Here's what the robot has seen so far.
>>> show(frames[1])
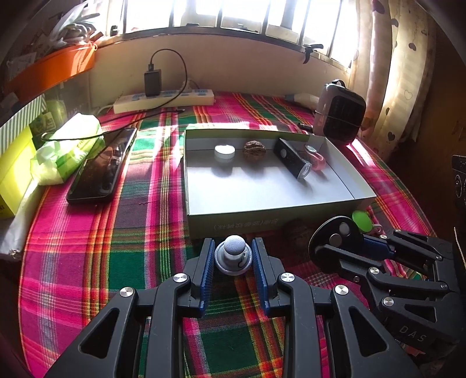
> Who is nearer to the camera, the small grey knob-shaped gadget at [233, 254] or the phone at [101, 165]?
the small grey knob-shaped gadget
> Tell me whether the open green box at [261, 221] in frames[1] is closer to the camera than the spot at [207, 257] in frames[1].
no
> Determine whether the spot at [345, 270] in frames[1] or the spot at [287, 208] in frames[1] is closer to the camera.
the spot at [345, 270] in frames[1]
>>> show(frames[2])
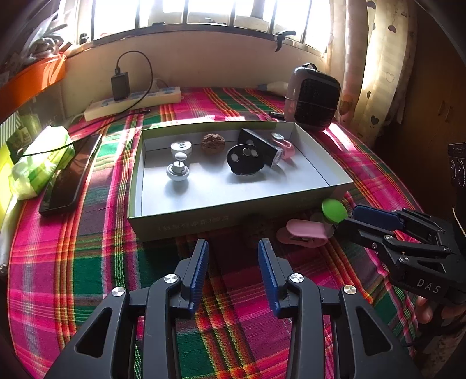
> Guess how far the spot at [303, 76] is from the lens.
26.3cm
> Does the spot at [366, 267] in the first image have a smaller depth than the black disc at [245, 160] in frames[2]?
yes
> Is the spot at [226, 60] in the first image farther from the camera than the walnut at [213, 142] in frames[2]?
yes
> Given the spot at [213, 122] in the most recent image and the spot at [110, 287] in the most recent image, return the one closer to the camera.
the spot at [110, 287] in the most recent image
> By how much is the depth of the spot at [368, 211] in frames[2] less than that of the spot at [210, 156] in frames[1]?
9.9cm
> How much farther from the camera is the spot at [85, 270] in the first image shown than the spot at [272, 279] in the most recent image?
3.9cm
